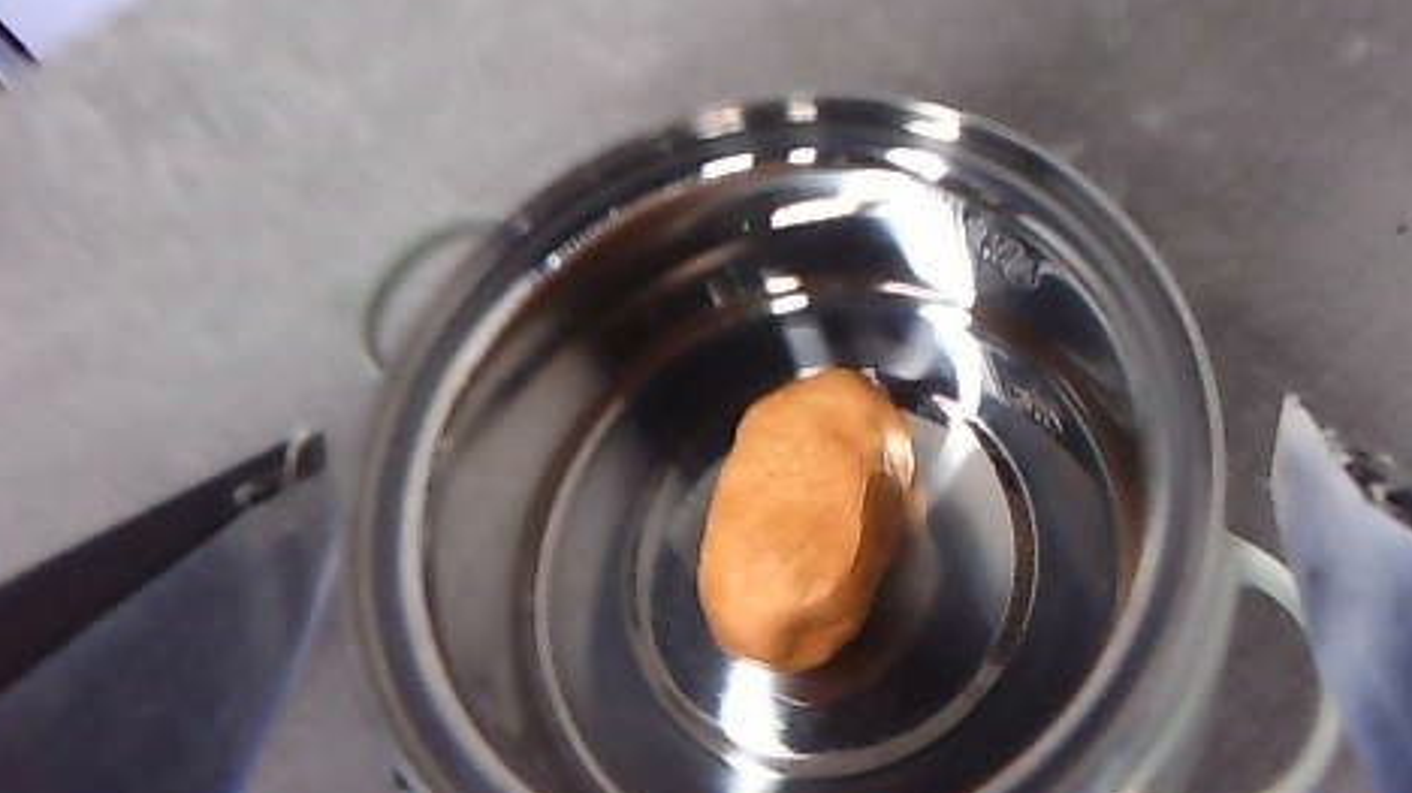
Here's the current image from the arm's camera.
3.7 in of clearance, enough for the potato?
Yes
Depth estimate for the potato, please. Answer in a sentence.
It's about 15.3 in away.
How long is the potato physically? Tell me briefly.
Roughly 3.5 in at its longest.
